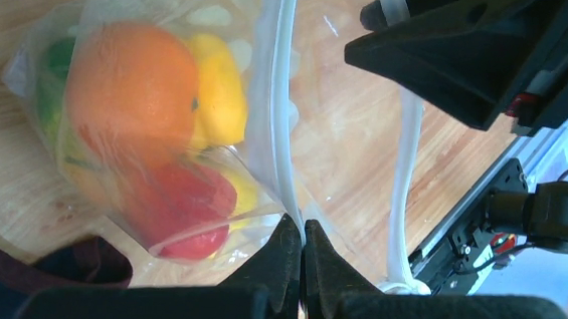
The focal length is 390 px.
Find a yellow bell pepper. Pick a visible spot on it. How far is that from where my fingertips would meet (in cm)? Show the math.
Where the fingertips would meet: at (301, 221), depth: about 14.9 cm
Yellow bell pepper: at (222, 108), depth: about 26.0 cm
Ahead = object depth - fingertip depth = 26.0 - 14.9 = 11.1 cm
Right of the fingertips: about -5.3 cm
Down from the fingertips: about -6.1 cm
Total distance = sqrt(ahead^2 + right^2 + down^2) = sqrt(11.1^2 + (-5.3)^2 + (-6.1)^2) = 13.7 cm
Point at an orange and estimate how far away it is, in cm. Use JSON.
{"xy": [131, 91], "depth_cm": 18.7}
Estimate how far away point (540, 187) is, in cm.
51.4
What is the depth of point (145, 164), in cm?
20.6
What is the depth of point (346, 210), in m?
0.445
